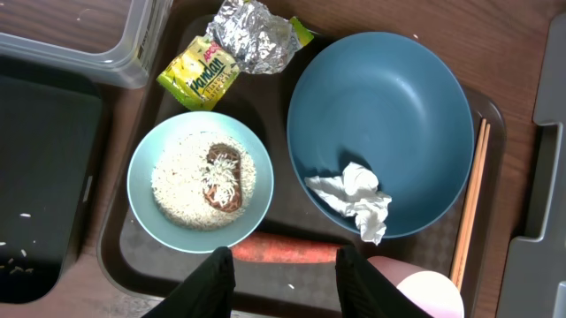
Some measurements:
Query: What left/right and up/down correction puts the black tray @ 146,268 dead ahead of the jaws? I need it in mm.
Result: 133 mm left, 142 mm down
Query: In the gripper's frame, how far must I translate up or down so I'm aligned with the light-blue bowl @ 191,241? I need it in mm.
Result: 103 mm down
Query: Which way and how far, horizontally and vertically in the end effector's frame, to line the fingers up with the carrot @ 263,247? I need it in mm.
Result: 19 mm left, 120 mm down
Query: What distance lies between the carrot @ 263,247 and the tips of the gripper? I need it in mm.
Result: 181 mm
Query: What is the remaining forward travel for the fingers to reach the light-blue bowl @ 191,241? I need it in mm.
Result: 123 mm
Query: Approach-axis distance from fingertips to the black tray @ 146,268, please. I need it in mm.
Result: 129 mm
